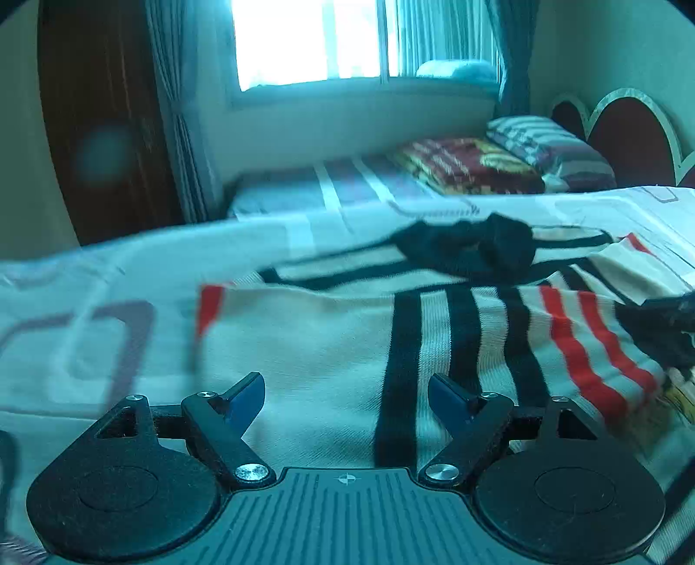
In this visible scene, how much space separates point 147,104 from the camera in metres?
1.188

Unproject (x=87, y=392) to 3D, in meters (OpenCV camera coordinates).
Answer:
(-0.189, 0.064, 0.176)

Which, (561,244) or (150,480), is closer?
(150,480)

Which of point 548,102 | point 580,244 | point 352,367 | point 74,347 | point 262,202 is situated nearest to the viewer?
point 352,367

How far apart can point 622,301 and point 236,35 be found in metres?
1.869

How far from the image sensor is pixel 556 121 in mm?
1515

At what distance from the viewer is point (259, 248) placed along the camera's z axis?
0.980 feet

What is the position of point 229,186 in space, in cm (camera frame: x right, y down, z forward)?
(-61.0, -61.9, 154.5)

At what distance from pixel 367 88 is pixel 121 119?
131.1 centimetres

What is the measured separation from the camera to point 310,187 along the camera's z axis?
129.2 cm

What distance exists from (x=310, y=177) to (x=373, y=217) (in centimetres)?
120.3

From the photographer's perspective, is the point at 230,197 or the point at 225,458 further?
the point at 230,197

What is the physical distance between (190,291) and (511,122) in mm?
1794

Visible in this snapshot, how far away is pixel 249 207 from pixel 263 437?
1078 mm

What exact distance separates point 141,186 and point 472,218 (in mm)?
1731

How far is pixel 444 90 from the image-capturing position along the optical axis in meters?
1.503

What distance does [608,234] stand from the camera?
29.2 cm

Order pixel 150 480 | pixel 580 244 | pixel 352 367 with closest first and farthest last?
pixel 150 480, pixel 352 367, pixel 580 244

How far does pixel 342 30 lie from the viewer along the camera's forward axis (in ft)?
4.318

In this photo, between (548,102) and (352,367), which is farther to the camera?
(548,102)

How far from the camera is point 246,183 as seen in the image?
4.555 feet

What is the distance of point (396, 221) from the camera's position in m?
0.321

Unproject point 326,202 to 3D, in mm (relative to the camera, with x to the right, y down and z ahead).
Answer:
(-73, -368, 1127)
